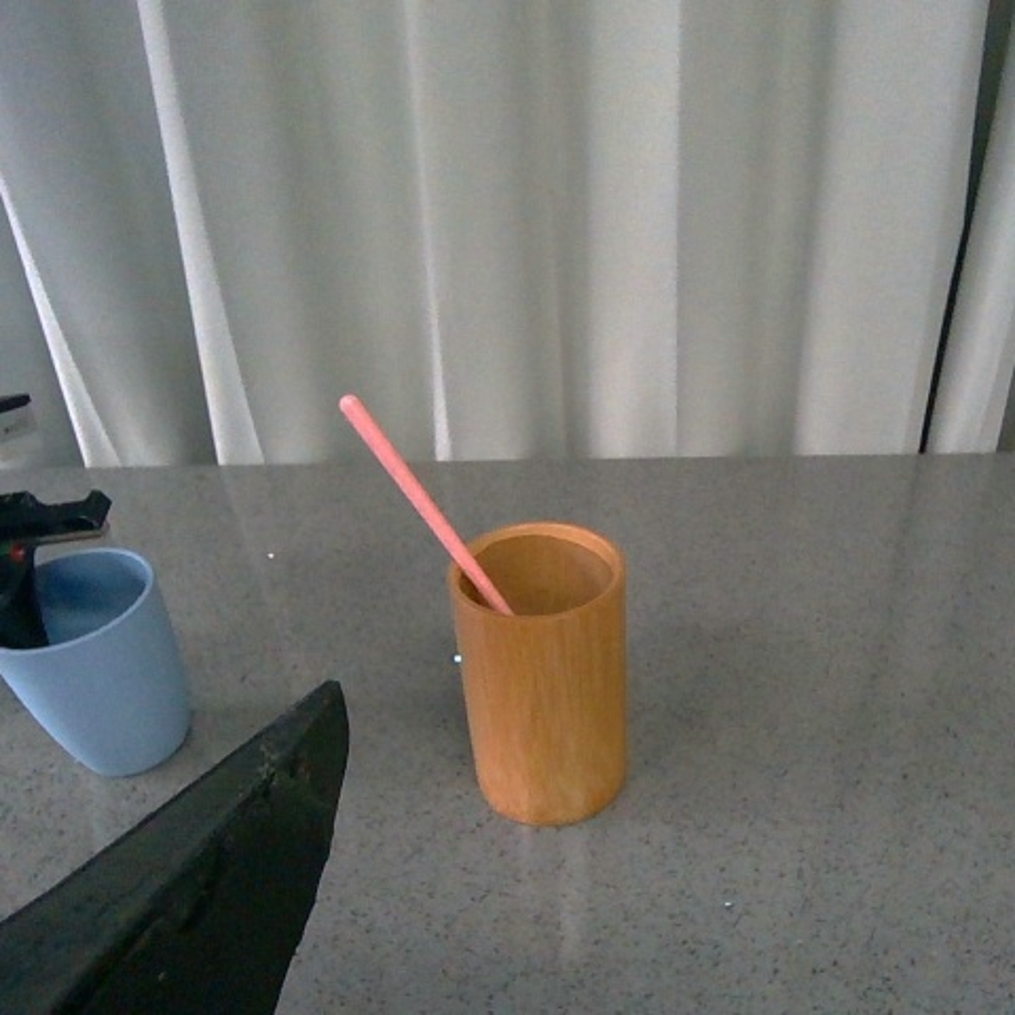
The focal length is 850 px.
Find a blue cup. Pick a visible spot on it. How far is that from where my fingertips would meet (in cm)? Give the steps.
Where the fingertips would meet: pixel (676, 707), depth ≈ 10.0 cm
Blue cup: pixel (108, 692), depth ≈ 40.3 cm
Forward = object depth - fingertip depth = 40.3 - 10.0 = 30.3 cm
Right of the fingertips ≈ -25.0 cm
Down from the fingertips ≈ 6.2 cm
Distance = √(forward² + right² + down²) = √(30.3² + (-25.0)² + 6.2²) = 39.8 cm
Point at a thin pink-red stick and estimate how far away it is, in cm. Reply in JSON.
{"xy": [352, 407], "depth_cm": 32.9}
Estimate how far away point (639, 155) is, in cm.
64.0
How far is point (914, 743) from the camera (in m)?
0.459
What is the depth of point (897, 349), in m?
0.730
